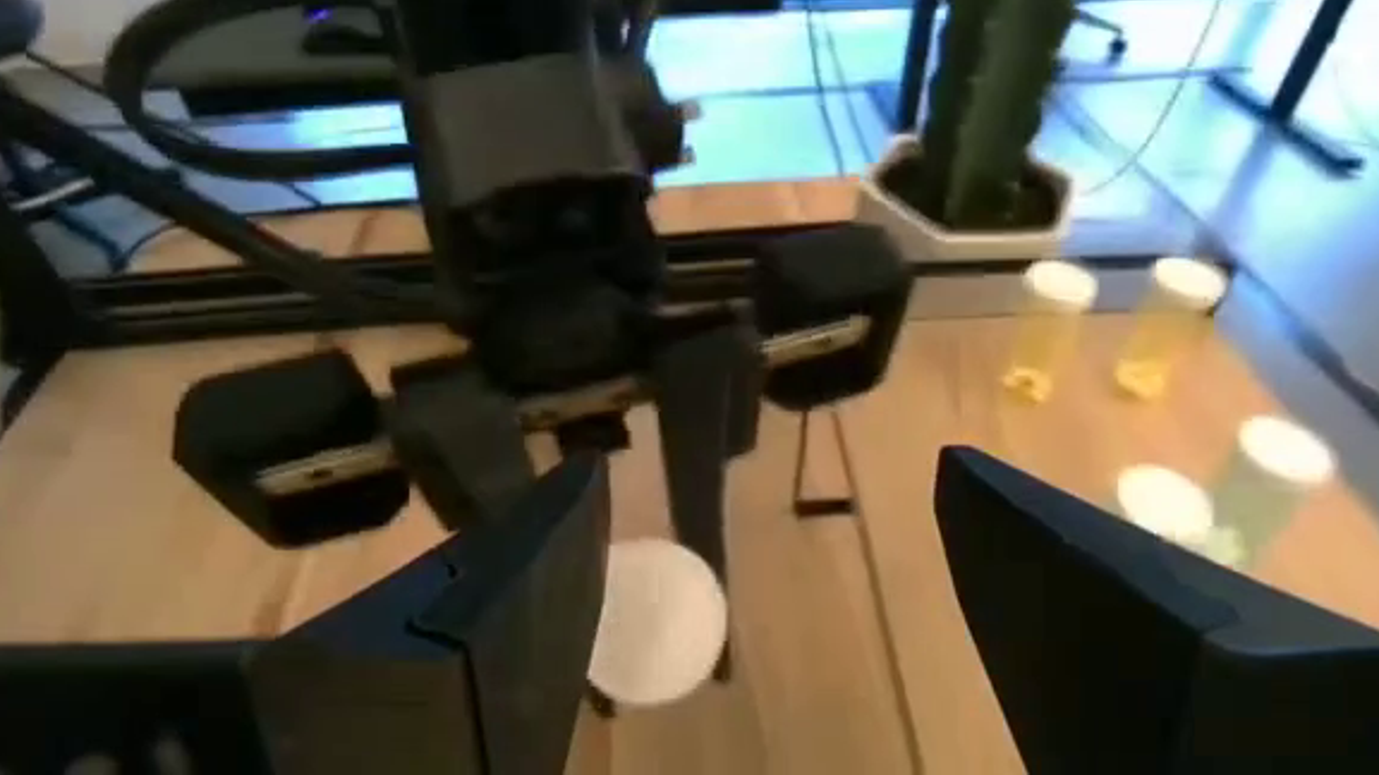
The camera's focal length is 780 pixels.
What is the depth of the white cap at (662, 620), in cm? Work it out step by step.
Actual size: about 2.6 cm
Opposite edges: (649, 703), (676, 543)
Size in pixels = sqrt((676 - 649)^2 + (703 - 543)^2) = 162 px
Depth = focal length * actual size / size in pixels = 780 * 2.6 / 162 = 12.5 cm
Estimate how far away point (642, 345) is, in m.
0.204
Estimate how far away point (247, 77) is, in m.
0.817
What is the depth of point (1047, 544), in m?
0.078
